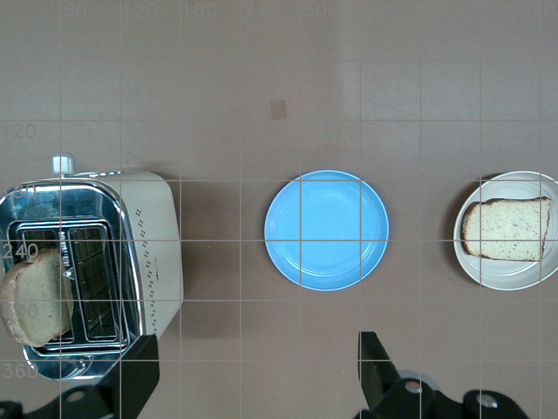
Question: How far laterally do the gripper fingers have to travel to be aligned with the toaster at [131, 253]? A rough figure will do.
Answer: Something like 6 inches to the left.

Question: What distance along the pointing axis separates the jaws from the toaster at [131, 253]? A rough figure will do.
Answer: Close to 9 inches.

